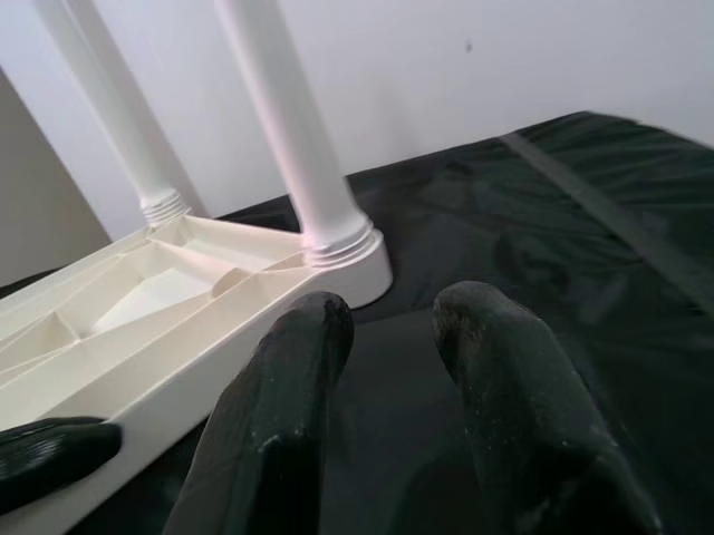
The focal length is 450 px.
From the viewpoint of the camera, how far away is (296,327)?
77mm

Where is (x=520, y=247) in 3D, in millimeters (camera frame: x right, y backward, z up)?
(113, -311, 6)

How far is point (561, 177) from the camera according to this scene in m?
0.397

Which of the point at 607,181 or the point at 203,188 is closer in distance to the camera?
the point at 607,181

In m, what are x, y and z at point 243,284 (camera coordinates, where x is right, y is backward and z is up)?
(-0.067, -0.273, -0.016)

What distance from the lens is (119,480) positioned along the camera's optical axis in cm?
20.3

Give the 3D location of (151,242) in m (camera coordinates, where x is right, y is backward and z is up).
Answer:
(-0.209, -0.466, 0.015)

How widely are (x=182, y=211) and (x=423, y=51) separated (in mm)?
320

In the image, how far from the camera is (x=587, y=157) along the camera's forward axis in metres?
0.418

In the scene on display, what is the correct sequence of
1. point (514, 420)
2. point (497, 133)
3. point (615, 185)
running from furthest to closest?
point (497, 133)
point (615, 185)
point (514, 420)

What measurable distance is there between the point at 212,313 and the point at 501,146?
0.367m

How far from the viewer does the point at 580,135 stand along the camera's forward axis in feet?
1.531

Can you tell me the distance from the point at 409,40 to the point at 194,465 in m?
0.482

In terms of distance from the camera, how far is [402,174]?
0.504 m

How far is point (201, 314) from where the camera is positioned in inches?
9.90

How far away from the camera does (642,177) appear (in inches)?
13.96

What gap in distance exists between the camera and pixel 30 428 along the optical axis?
0.178 meters

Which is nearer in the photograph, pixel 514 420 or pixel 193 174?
pixel 514 420

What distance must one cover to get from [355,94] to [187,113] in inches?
7.33

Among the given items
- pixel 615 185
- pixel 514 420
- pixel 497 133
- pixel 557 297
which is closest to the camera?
pixel 514 420

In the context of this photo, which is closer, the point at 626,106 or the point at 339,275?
the point at 339,275

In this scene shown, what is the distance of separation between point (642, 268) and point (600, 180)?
0.143 metres

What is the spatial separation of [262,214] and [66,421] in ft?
1.194
